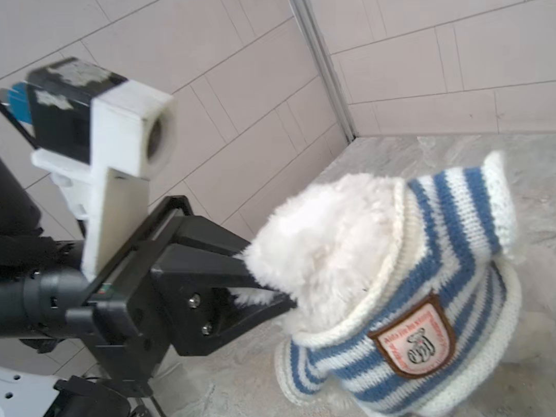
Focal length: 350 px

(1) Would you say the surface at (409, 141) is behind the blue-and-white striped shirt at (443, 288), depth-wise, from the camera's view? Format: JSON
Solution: {"result": true}
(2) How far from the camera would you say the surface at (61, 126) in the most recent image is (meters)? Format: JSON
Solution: {"result_m": 0.157}
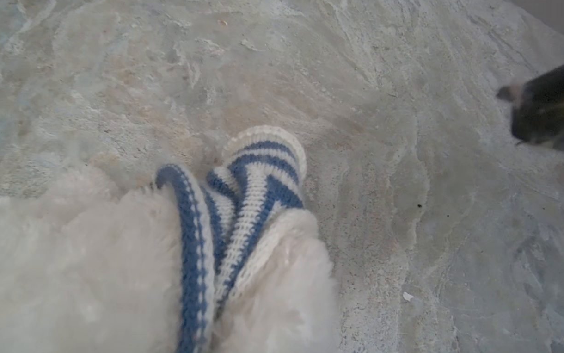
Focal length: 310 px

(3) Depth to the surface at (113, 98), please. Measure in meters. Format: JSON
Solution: {"result_m": 0.268}
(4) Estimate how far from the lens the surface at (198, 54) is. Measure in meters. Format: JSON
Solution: {"result_m": 0.316}
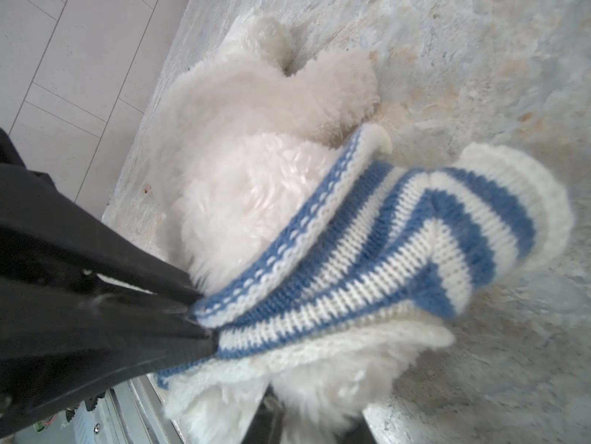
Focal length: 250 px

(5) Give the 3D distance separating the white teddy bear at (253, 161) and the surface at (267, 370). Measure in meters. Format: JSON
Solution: {"result_m": 0.063}
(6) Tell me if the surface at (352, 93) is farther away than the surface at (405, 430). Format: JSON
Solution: {"result": true}
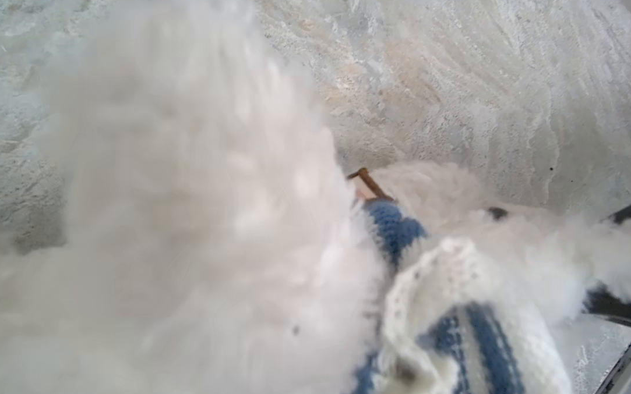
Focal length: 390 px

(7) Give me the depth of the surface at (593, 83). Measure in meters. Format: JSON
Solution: {"result_m": 0.410}
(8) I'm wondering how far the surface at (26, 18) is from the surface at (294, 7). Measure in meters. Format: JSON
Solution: {"result_m": 0.177}
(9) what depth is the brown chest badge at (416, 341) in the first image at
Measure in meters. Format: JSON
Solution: {"result_m": 0.138}
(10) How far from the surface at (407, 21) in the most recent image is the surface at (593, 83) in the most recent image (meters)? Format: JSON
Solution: {"result_m": 0.229}
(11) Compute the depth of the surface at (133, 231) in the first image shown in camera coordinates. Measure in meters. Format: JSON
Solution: {"result_m": 0.208}
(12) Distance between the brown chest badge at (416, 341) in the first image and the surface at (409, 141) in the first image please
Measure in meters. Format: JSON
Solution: {"result_m": 0.705}
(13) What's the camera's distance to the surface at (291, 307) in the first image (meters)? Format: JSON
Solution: {"result_m": 0.166}
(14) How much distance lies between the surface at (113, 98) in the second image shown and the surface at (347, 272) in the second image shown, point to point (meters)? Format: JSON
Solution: {"result_m": 0.243}
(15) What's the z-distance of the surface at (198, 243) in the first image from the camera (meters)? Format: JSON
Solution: {"result_m": 0.209}
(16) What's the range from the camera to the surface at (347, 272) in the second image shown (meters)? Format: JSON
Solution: {"result_m": 0.230}
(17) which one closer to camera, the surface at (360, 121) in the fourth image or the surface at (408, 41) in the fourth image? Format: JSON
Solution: {"result": "surface at (360, 121) in the fourth image"}
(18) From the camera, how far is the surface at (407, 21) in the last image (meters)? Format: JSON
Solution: {"result_m": 0.366}
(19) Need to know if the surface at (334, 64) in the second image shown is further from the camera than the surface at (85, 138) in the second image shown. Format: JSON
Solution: {"result": true}
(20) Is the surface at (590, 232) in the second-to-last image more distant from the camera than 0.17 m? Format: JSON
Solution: {"result": false}
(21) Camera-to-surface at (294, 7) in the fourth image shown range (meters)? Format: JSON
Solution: {"result_m": 0.333}
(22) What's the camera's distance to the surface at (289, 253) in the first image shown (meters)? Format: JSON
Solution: {"result_m": 0.151}
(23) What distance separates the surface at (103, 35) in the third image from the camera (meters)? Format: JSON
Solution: {"result_m": 0.577}
